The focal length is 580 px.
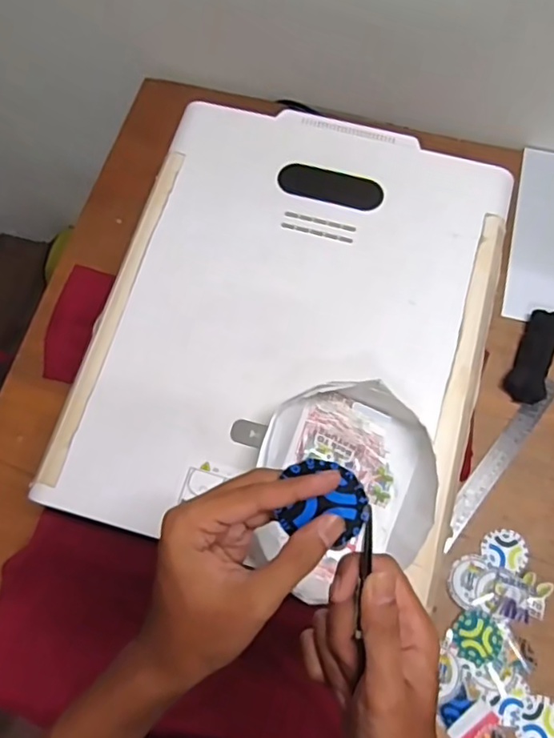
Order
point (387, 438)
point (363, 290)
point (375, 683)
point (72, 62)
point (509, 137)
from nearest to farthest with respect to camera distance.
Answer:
point (375, 683), point (387, 438), point (363, 290), point (509, 137), point (72, 62)

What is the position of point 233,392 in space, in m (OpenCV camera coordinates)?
(-0.046, 0.025, 0.616)

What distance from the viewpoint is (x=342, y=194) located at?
2.203 feet

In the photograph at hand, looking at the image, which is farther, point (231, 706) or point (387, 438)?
point (231, 706)

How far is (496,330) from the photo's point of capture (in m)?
0.807

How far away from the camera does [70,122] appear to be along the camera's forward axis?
80.96 inches

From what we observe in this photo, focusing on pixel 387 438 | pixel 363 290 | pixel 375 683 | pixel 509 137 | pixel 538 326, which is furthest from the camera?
pixel 509 137

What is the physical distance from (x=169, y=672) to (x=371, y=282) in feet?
1.451

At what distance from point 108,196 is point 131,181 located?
4.4 cm

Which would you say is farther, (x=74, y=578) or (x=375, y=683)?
(x=74, y=578)

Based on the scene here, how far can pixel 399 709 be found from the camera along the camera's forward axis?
0.312 m

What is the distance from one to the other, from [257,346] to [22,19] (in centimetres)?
170.5

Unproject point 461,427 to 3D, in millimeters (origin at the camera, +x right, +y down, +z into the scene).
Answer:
(187, 60, 592)

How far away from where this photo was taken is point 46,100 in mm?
2005

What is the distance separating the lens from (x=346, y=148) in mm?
692

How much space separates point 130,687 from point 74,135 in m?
2.163

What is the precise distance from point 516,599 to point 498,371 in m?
0.284

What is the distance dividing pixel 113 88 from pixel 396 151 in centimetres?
165.9

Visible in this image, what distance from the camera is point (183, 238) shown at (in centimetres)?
65.9

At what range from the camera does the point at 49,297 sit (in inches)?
32.29

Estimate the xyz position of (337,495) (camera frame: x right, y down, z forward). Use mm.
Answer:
(35, 72, 333)

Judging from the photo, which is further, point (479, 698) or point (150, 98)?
point (150, 98)

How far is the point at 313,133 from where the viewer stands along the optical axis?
2.305 feet
